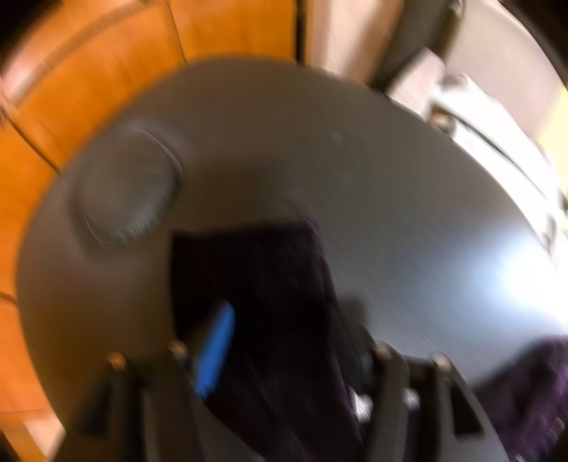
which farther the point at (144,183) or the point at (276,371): the point at (144,183)
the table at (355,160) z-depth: 0.16 m
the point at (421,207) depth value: 0.14 m
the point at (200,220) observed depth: 0.14 m
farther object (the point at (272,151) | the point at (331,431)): the point at (272,151)
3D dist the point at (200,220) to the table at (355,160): 0.13 m
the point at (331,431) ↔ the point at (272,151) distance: 0.19 m
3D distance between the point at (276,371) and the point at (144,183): 0.17 m
